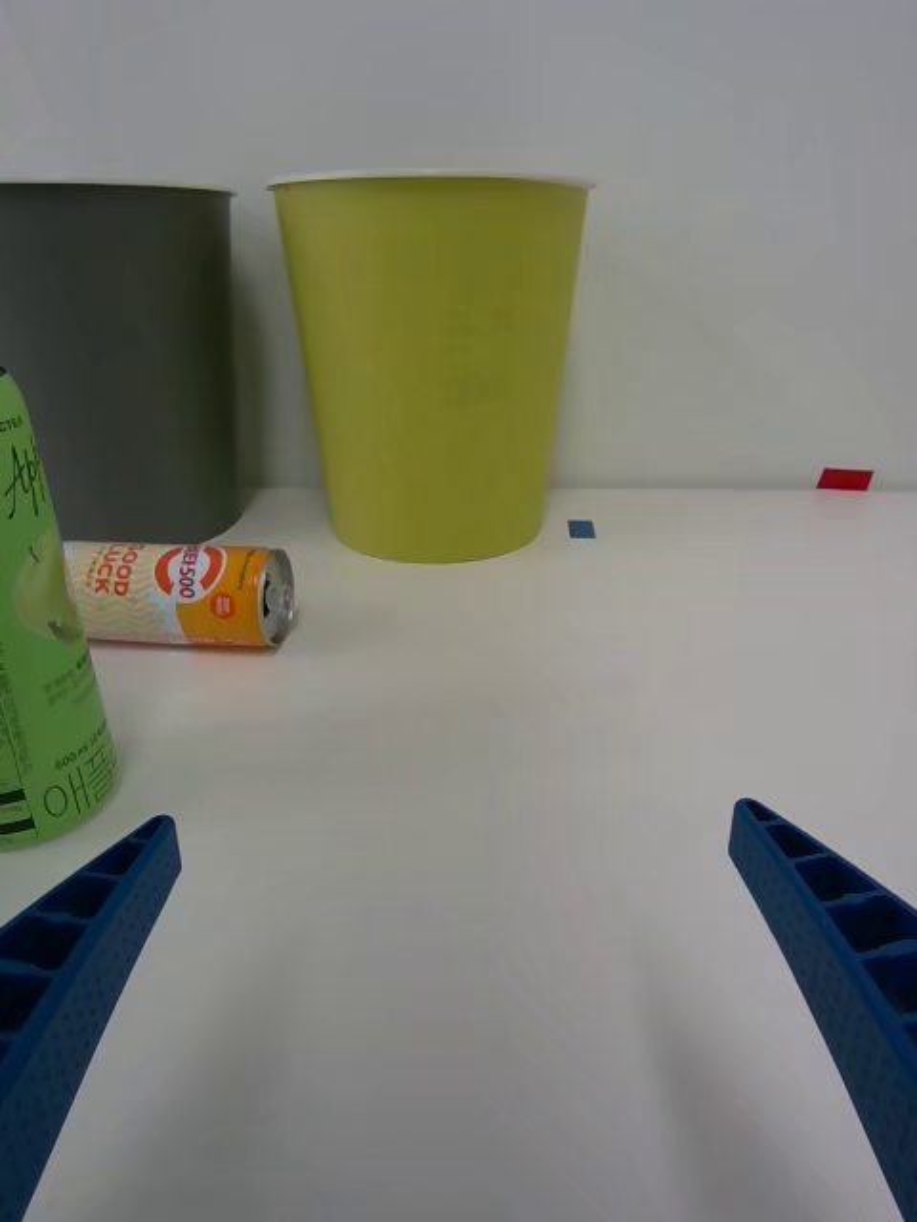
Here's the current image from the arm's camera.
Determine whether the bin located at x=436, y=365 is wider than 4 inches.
Yep
